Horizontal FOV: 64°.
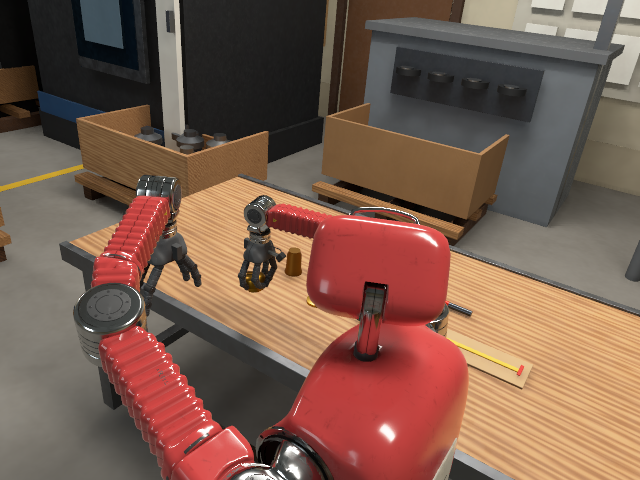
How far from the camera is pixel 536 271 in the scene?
373.2 cm

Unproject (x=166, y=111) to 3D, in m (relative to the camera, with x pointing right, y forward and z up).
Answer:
(-1.254, 4.216, 1.050)

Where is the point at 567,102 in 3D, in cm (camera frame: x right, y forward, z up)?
(191.2, 398.7, 106.2)

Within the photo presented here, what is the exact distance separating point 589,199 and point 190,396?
5.26 metres

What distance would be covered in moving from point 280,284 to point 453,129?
3.28m

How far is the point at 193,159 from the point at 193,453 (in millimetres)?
3030

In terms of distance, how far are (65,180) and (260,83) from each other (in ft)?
6.38

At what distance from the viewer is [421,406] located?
672 millimetres

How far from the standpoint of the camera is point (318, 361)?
72.8 cm

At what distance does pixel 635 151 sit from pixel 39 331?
5.39 meters

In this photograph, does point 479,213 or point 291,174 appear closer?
point 479,213

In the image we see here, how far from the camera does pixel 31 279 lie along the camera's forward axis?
10.364 feet

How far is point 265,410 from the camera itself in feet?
7.83

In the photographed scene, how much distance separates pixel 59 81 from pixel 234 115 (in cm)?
186.3

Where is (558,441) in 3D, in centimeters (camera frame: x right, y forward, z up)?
(58.6, 126.8, -49.5)

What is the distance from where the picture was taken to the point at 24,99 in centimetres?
571.3

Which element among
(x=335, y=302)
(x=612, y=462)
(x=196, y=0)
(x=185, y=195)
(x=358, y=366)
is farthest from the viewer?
(x=196, y=0)

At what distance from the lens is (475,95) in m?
4.28

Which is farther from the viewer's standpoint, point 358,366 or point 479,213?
point 479,213

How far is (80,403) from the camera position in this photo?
2339 millimetres

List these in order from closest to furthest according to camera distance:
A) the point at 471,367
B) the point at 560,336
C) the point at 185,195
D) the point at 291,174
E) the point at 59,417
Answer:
1. the point at 471,367
2. the point at 560,336
3. the point at 59,417
4. the point at 185,195
5. the point at 291,174

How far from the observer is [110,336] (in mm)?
726

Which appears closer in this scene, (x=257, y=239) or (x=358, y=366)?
(x=358, y=366)
